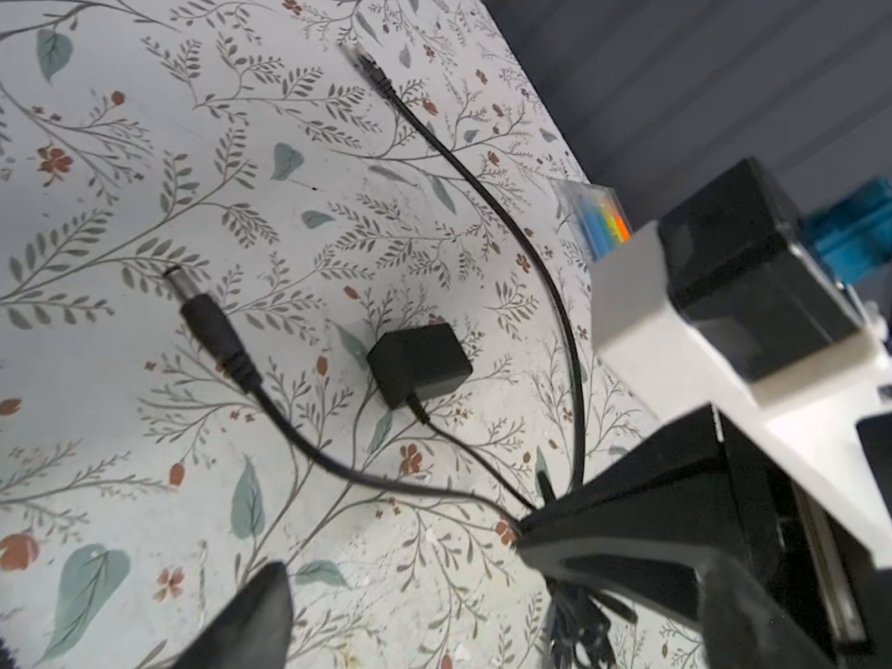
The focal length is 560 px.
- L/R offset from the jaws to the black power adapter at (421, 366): Left: 39 millimeters
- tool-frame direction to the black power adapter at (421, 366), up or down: Down
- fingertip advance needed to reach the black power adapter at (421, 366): 199 millimeters
